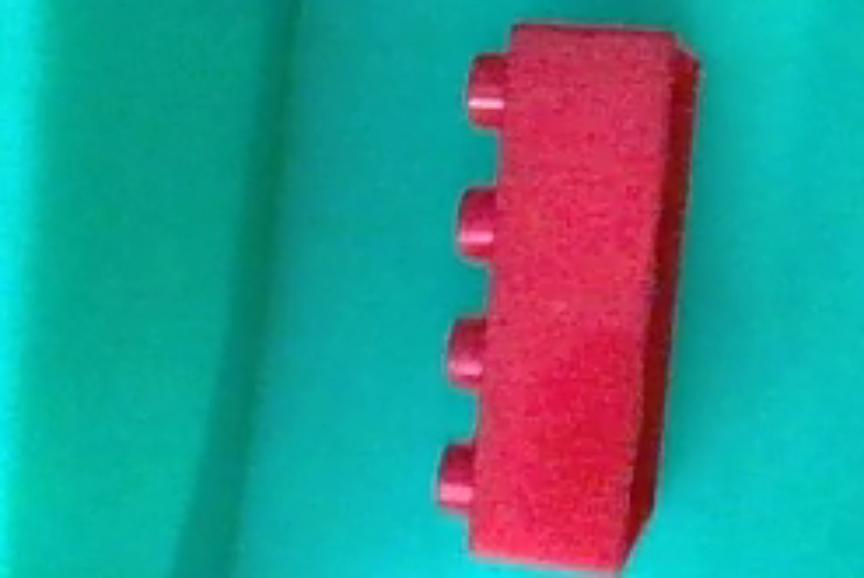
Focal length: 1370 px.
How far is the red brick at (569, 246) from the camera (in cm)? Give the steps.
Physical span ≈ 6.3 cm
Opposite edges: (543, 568), (588, 27)
Span in the image = √((588 − 543)² + (568 − 27)²) = 543 px
Depth = focal length × physical span ÷ span in the image = 1370 × 6.3 ÷ 543 = 15.9 cm
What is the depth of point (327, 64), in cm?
19.0
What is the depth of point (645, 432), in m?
0.17
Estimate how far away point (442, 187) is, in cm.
19.1
